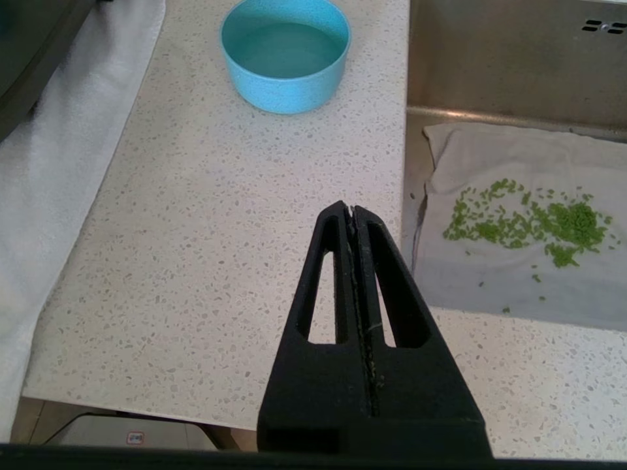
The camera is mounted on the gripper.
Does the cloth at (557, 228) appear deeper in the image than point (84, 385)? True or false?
true
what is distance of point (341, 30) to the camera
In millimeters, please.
About 363 millimeters.
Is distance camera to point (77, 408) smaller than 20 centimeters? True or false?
false
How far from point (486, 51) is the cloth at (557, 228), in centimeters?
Straight line: 24.4 centimeters.
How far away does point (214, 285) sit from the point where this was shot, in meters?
About 0.304 meters from the camera.
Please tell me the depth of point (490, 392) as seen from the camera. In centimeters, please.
Looks like 28.1 centimeters.
